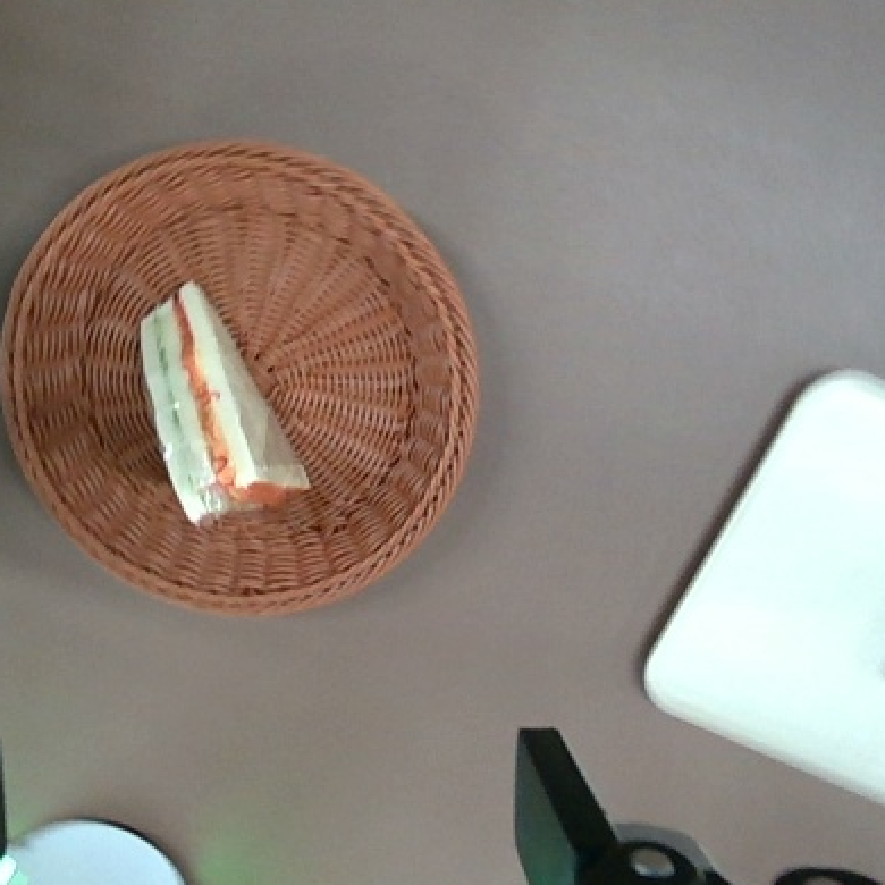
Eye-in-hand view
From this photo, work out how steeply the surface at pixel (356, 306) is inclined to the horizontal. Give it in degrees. 4
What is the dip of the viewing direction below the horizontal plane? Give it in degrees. 75
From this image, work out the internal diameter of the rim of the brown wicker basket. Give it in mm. 275
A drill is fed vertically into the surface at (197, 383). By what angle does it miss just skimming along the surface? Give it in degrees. 51
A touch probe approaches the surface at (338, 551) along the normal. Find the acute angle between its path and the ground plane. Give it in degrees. 33
